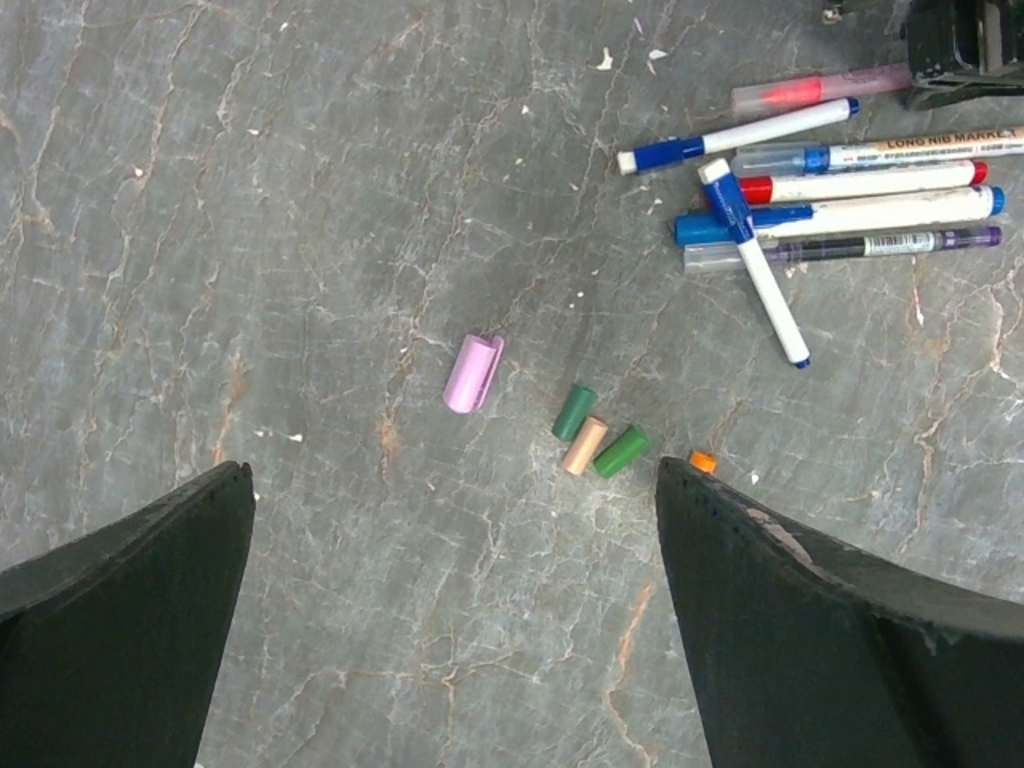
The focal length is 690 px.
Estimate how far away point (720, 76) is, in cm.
33.9
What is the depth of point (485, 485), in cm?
39.0
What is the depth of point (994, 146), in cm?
30.9
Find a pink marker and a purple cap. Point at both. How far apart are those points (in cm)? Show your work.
Pink marker: pixel (757, 100), depth ~ 33.3 cm
Purple cap: pixel (480, 352), depth ~ 36.1 cm
Offset in the image plane ~ 18.0 cm
Depth offset = 36.1 - 33.3 = 2.8 cm
Total distance = sqrt(offset in the image plane**2 + depth offset**2) = sqrt(18.0**2 + 2.8**2) = 18.2 cm
